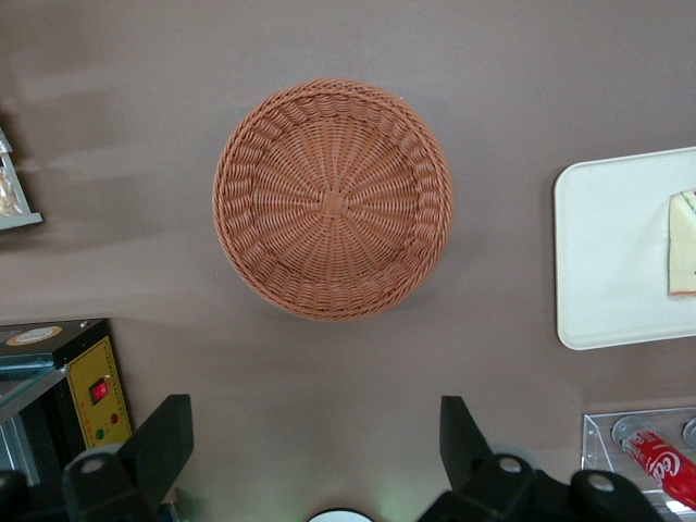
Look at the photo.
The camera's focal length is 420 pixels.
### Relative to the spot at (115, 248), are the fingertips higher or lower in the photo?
The fingertips are lower in the photo.

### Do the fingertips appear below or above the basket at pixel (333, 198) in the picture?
The fingertips appear below the basket at pixel (333, 198) in the picture.

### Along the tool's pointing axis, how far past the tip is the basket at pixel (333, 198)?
407 millimetres in the pointing direction.

